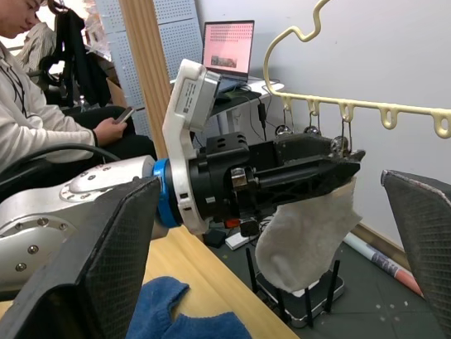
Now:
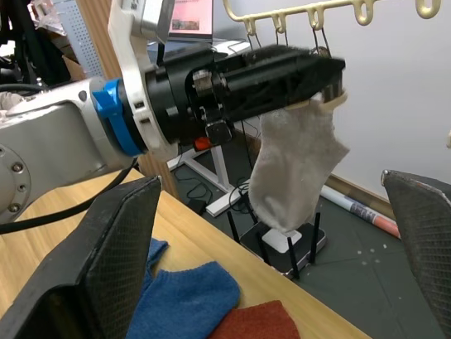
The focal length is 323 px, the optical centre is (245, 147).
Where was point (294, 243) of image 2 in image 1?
[310, 288]
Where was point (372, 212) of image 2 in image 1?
[395, 265]
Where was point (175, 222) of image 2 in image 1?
[198, 265]
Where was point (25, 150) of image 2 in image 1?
[84, 210]
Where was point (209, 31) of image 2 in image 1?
[245, 70]
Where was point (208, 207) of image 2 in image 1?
[227, 239]
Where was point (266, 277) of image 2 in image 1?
[278, 333]
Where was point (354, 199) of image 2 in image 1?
[376, 249]
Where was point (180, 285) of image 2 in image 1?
[197, 332]
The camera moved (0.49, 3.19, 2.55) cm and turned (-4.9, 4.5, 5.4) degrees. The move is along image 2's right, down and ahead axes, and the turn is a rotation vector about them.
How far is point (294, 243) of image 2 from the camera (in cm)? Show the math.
Match in image 1: (310, 288)
Lens distortion: small
Without the rotation = (310, 288) rotated by (4.9, -4.5, -5.4) degrees = (293, 249)
Disparity in y = 249 - 243 = 6 px, too small to triangulate
Depth ≈ 105.4 cm
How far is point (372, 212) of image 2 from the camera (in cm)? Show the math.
Match in image 1: (395, 265)
Lens distortion: small
Without the rotation = (395, 265) rotated by (4.9, -4.5, -5.4) degrees = (370, 219)
Disparity in y = 219 - 212 = 7 px, too small to triangulate
Depth ≈ 112.9 cm
